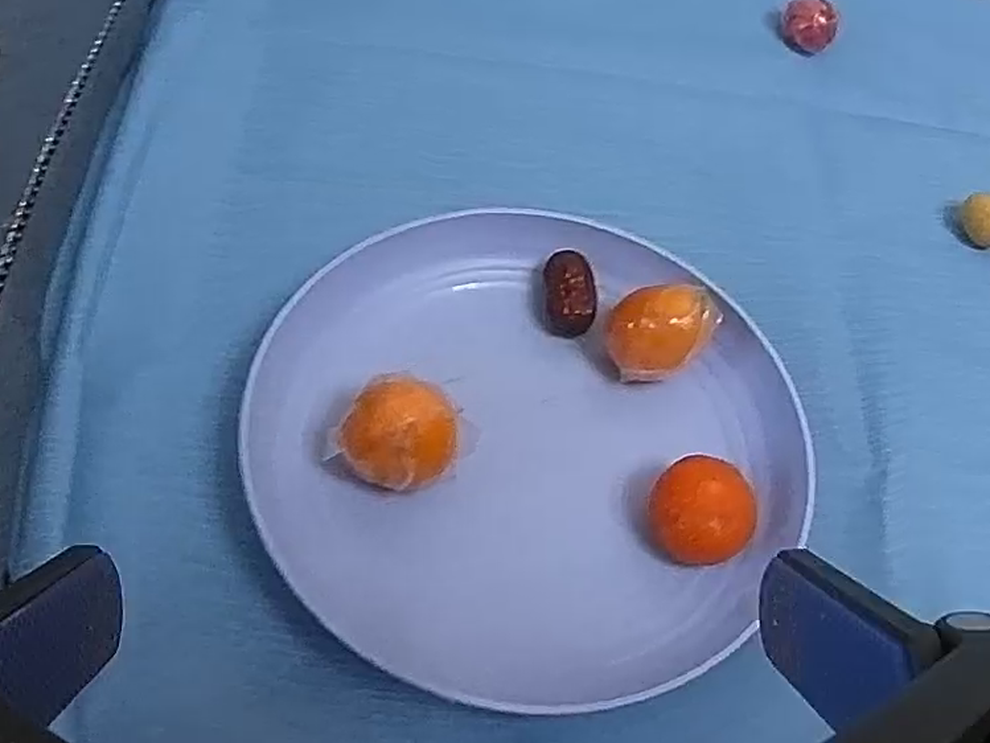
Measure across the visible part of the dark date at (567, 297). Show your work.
Real span ≈ 3.4 cm
Opposite edges: (567, 250), (567, 339)
Span in pixels = 339 - 250 = 89 px
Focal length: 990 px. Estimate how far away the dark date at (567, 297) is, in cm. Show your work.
Distance = focal length * real span / span in pixels = 990 * 3.4 / 89 = 37.8 cm
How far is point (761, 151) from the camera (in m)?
0.454
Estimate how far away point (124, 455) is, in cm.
32.4
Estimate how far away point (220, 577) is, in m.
0.305
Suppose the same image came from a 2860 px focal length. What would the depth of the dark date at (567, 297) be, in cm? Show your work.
Distance = focal length * real span / span in pixels = 2860 * 3.4 / 89 = 109.3 cm
